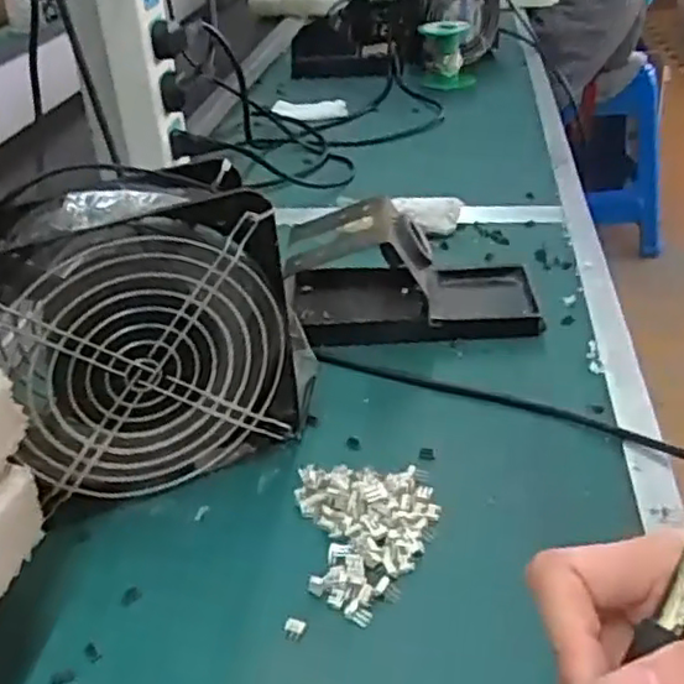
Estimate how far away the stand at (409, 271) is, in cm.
50.1
